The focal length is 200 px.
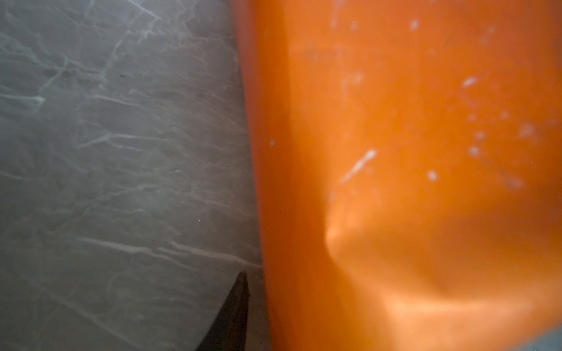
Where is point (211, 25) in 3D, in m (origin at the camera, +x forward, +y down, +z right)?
(0.114, -0.080, -0.037)

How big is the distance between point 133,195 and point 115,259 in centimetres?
2.8

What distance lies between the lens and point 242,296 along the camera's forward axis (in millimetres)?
77

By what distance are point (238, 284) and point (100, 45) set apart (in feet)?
0.433

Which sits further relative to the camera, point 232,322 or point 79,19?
point 79,19

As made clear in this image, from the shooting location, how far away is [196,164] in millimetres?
104

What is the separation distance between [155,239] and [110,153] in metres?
0.046

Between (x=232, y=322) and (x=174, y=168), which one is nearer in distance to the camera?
(x=232, y=322)

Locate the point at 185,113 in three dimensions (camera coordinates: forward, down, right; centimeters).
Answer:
(10.6, -3.0, -4.8)

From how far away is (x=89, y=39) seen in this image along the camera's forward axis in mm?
102

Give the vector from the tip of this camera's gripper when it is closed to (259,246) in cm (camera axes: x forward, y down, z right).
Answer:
(0.8, -1.4, -0.8)

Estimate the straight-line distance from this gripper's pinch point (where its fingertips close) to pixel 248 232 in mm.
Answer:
27

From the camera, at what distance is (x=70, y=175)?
9.4 centimetres

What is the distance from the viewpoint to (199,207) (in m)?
0.101

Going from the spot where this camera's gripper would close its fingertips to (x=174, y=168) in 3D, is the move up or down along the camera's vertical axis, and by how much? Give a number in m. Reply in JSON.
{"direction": "up", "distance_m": 0.052}

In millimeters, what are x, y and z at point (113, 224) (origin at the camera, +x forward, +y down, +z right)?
(94, 23, -77)

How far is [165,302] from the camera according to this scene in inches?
3.70

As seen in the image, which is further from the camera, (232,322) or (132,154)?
(132,154)

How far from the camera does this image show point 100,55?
0.102m

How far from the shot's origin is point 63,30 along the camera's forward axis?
0.330 feet

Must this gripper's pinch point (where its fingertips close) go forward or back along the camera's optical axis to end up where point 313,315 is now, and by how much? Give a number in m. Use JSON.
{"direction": "back", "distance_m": 0.057}

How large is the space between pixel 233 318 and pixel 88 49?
0.138 meters

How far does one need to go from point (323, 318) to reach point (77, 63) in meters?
0.148

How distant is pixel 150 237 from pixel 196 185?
1.24 inches

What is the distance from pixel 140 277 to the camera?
0.093 metres
